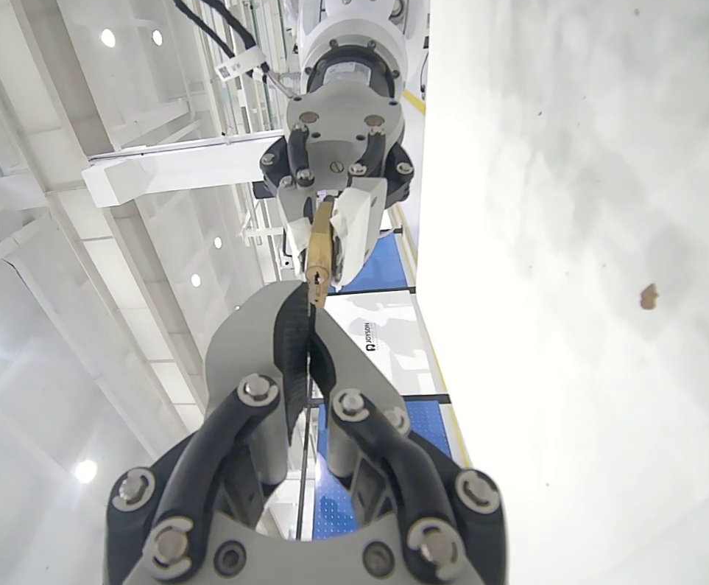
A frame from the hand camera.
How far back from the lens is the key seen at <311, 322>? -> Its depth is about 0.119 metres.
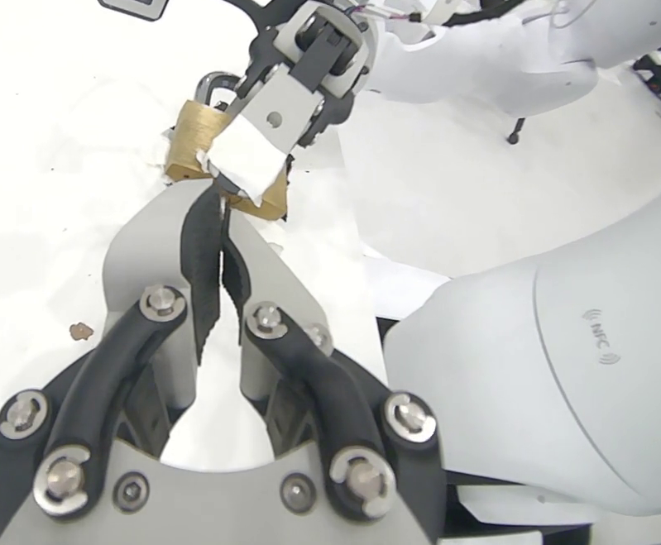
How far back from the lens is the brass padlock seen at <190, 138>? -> Its depth is about 0.121 metres.
